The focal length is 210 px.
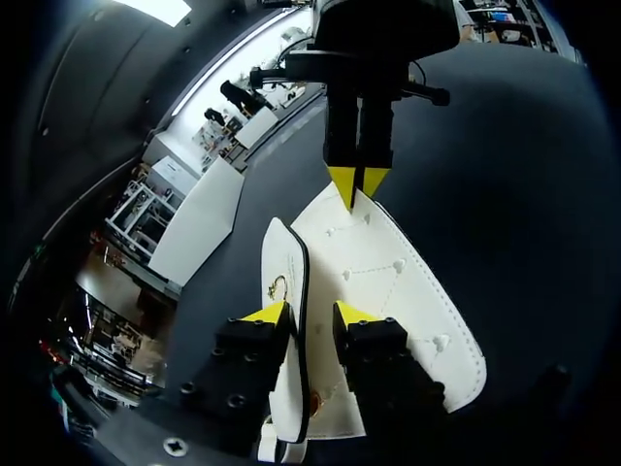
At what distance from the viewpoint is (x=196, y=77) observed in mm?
3581

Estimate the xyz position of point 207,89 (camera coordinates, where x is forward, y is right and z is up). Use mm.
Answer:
(4068, -2790, 3845)

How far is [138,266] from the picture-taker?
87.95 inches

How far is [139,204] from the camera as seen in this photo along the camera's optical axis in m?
3.217

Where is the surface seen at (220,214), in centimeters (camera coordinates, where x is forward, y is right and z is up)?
(51.3, -23.9, 4.7)

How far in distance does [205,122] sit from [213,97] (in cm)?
77.2

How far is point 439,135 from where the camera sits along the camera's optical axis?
211mm

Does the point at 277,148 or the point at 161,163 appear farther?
the point at 161,163

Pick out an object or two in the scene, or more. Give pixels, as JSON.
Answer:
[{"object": "small gold clasp", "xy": [278, 286]}]

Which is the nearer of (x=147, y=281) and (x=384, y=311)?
(x=384, y=311)

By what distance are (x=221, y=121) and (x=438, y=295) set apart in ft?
19.299

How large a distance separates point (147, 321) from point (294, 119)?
176.27 inches

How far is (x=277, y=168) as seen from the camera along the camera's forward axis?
1.896 ft

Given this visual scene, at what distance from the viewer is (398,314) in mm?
94

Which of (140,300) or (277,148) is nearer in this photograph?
(277,148)

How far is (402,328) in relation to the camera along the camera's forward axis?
0.076m

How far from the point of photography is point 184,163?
187.09 inches

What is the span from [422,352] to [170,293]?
3.910 m
